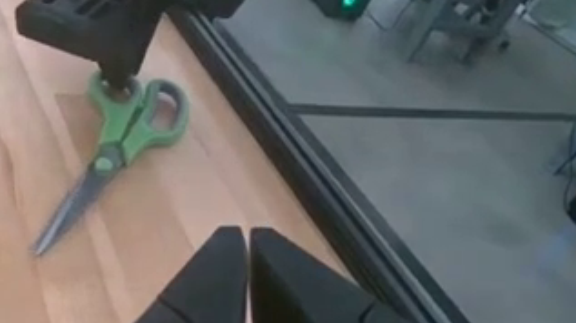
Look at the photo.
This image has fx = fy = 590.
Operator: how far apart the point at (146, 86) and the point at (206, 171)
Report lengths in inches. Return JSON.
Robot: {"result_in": 3.7}
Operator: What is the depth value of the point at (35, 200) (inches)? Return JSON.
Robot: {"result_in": 12.1}
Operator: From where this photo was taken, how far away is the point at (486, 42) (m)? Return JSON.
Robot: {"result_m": 3.580}
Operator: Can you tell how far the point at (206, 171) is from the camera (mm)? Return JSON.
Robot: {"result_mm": 397}
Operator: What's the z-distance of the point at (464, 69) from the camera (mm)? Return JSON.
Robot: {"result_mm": 3450}
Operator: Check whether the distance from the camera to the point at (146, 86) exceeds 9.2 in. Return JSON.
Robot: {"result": true}
